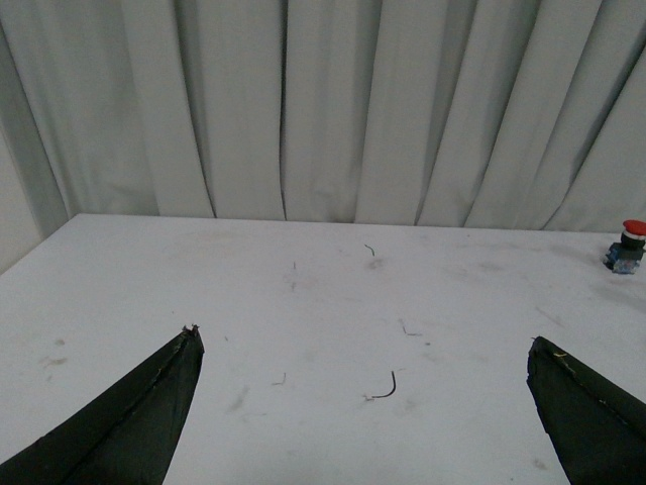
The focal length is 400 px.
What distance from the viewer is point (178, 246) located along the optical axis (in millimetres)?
623

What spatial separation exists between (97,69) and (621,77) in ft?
2.368

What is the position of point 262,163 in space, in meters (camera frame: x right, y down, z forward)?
(-0.095, -0.132, 0.626)

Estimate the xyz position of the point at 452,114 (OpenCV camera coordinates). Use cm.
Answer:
(18.4, -19.0, 57.1)

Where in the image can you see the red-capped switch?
(626, 247)

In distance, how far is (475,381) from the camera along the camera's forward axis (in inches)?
16.42

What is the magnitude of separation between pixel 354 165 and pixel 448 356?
32.5 cm

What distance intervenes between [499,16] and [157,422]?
23.41 inches

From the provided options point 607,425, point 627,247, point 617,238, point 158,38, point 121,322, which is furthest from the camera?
point 617,238

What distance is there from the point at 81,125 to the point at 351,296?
1.566 feet

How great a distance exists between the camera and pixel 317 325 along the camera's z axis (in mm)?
483

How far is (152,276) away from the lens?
21.90 inches

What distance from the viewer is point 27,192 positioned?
59.5 cm

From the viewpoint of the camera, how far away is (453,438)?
14.20 inches

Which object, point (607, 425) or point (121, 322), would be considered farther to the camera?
point (121, 322)

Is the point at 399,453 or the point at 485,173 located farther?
the point at 485,173

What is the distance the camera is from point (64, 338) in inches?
17.74

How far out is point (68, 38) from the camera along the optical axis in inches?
20.83
